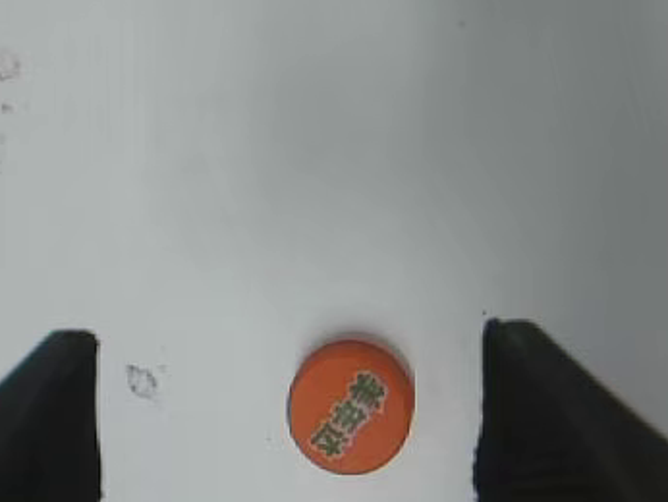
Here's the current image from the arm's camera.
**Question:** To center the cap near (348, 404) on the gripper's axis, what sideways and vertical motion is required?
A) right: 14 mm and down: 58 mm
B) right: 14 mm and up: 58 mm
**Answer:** A

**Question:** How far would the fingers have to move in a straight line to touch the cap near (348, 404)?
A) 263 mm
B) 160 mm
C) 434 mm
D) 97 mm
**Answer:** D

